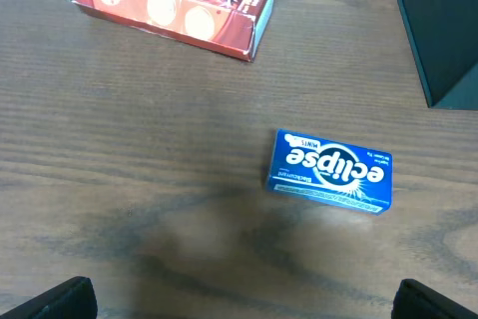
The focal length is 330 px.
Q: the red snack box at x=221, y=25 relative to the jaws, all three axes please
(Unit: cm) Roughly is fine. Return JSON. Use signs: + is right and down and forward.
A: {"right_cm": -1, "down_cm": -7, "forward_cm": 18}
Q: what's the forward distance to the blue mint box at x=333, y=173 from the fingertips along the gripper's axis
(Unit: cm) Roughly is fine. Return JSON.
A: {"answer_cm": 11}
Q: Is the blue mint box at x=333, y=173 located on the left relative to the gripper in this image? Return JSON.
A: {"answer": false}
